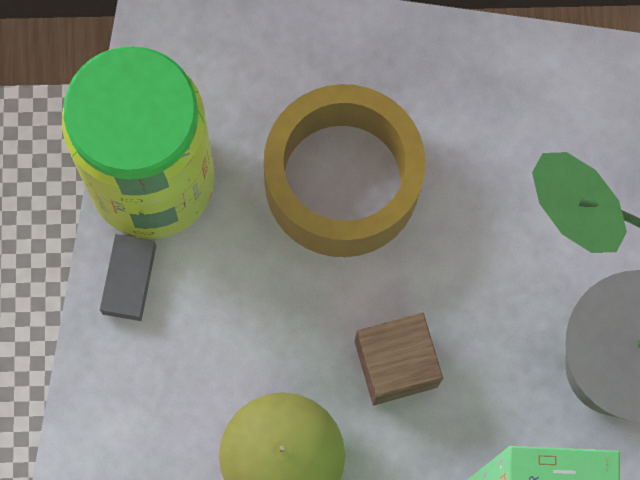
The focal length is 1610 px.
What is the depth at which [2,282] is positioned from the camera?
102.5 centimetres

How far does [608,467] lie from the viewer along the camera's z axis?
720 millimetres

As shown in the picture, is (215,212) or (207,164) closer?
(207,164)

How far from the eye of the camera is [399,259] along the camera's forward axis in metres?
1.03

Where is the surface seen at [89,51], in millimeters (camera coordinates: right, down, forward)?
(-249, -203, 1735)

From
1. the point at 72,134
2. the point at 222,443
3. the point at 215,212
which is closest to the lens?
the point at 72,134

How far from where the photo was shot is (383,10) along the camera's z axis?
1.07m

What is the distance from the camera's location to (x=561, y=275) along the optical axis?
103.2 centimetres

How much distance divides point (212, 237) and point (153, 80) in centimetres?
16.1

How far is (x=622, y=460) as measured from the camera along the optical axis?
1005 millimetres

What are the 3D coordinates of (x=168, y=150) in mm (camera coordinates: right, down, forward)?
(-84, -50, 891)

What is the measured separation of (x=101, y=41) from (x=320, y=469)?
90.4 cm

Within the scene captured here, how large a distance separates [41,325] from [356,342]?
200 mm

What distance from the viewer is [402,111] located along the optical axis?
3.297 feet

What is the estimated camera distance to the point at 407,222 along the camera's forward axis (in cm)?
103.7

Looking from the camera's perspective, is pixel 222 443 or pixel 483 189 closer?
pixel 222 443

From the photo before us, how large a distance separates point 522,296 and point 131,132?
28.7 centimetres

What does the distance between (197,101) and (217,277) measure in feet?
0.50

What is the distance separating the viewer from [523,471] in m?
0.72

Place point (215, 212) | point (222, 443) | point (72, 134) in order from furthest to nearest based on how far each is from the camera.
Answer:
point (215, 212)
point (222, 443)
point (72, 134)

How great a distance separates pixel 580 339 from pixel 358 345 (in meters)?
0.14

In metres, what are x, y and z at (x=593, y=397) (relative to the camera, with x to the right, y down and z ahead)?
(0.159, 0.091, 0.932)
